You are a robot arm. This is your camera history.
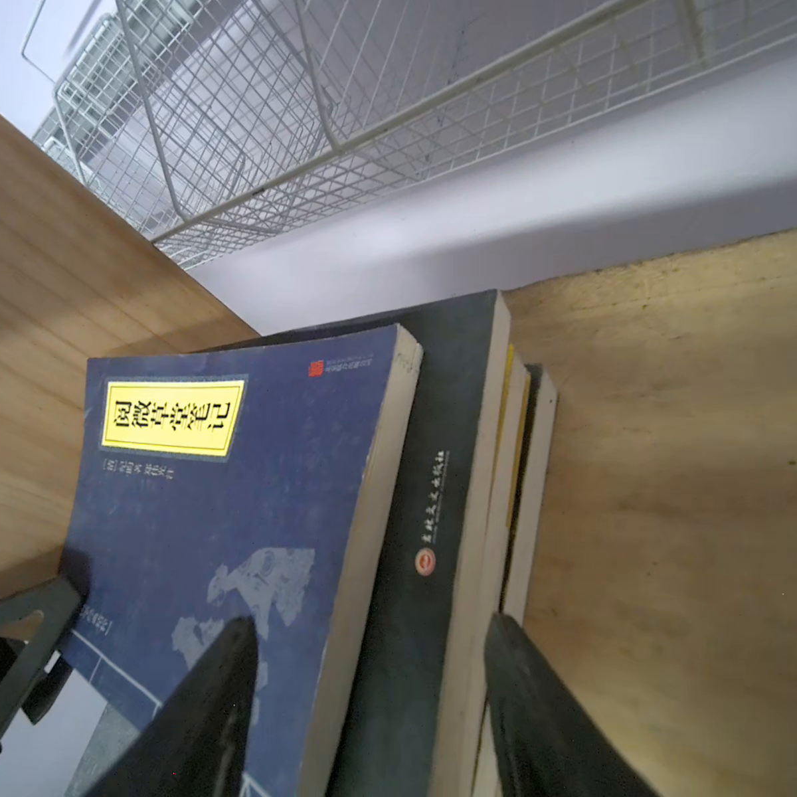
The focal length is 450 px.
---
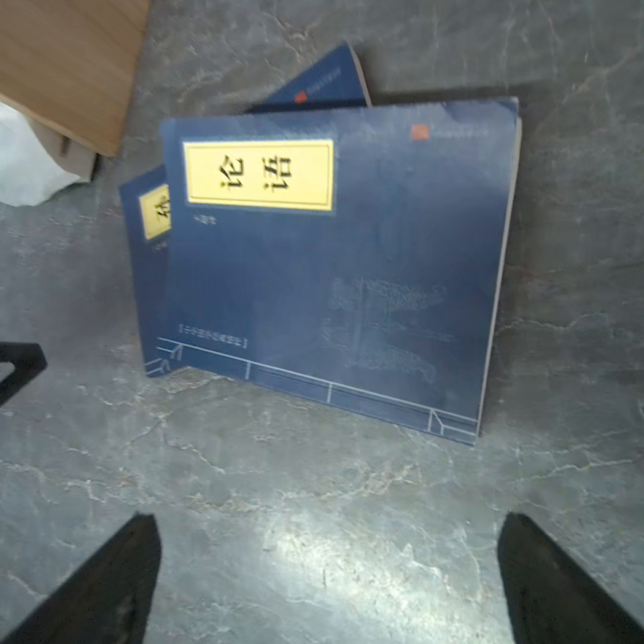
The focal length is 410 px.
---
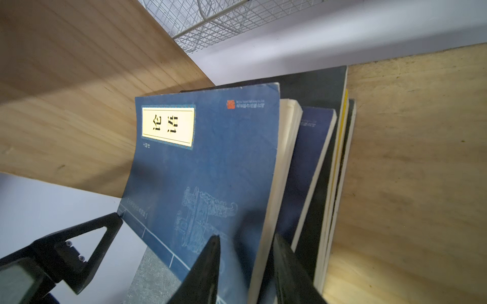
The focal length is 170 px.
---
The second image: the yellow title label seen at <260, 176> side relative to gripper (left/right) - left
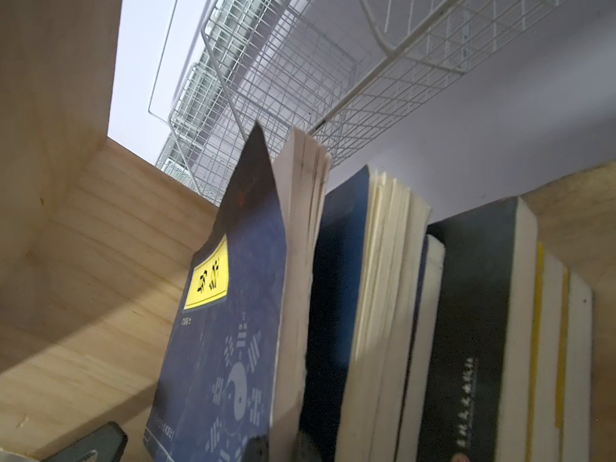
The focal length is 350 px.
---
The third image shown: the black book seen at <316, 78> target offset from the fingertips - 57 mm right, 72 mm up, 80 mm forward
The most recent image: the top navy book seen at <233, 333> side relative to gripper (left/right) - left
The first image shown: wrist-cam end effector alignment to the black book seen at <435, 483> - 20 mm right, 7 mm up
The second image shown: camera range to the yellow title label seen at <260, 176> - 212 mm
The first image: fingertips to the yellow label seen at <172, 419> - 134 mm
